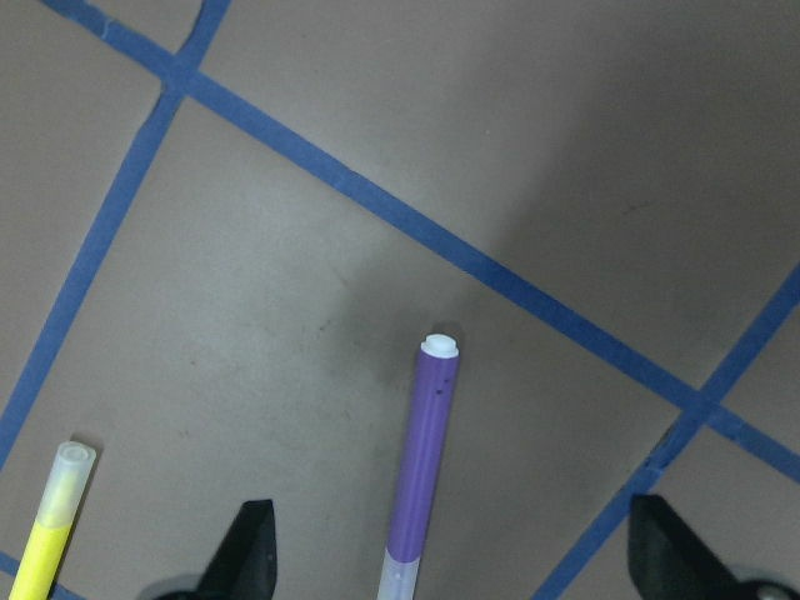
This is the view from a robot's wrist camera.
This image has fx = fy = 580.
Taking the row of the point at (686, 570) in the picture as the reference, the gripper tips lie above it.
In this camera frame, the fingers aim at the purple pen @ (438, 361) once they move up.
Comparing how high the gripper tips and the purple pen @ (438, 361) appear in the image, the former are lower.
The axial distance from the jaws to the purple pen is 0.066 meters.
